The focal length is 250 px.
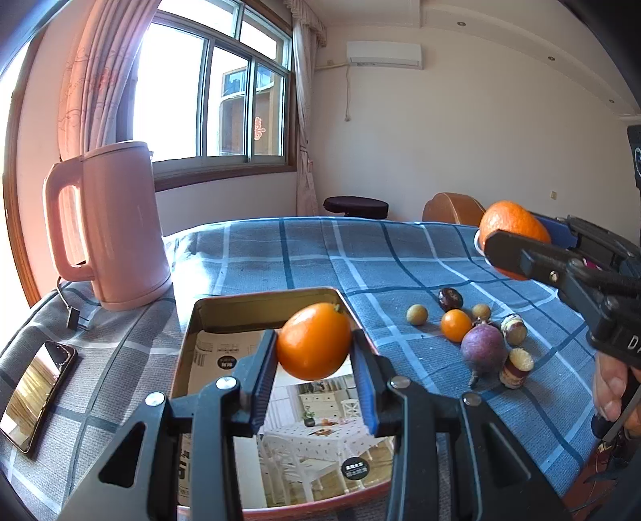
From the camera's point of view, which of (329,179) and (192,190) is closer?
(192,190)

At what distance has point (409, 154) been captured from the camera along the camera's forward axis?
85.13 inches

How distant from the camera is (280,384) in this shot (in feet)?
0.637

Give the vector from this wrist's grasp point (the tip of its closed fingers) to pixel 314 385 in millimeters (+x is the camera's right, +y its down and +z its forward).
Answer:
(1, 60, 64)

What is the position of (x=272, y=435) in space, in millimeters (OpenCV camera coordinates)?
(-30, 117, 149)

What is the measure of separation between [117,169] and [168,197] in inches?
38.85

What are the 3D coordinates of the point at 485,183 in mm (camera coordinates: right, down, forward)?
(1791, -942, 1961)

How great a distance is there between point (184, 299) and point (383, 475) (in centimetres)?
30.9

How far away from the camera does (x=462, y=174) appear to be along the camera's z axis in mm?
2022

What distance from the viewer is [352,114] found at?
2172 mm

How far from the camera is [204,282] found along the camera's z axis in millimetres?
338

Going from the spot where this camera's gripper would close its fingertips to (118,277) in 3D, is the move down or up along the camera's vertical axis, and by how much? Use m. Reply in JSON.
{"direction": "up", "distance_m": 0.030}

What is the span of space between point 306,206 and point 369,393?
2.508 m

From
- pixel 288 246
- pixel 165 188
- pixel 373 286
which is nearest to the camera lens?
pixel 373 286

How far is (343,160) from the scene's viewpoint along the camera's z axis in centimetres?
242.1

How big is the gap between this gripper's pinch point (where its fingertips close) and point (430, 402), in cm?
7.6

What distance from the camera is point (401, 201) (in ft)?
7.829

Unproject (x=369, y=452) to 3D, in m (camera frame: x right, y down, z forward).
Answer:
(0.040, 0.125, 0.136)

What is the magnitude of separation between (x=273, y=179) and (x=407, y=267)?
6.008ft

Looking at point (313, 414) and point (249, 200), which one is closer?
point (313, 414)

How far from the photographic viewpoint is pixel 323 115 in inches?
89.64

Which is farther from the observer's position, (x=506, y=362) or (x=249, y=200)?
(x=249, y=200)

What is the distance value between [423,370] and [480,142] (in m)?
2.682

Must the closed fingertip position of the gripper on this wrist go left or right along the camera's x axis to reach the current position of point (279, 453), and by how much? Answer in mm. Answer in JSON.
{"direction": "left", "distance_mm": 23}

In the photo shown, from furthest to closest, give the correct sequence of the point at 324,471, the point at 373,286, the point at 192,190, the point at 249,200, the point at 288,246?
the point at 249,200 > the point at 192,190 > the point at 288,246 > the point at 373,286 > the point at 324,471

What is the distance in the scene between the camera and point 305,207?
97.47 inches

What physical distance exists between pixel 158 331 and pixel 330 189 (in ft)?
8.472
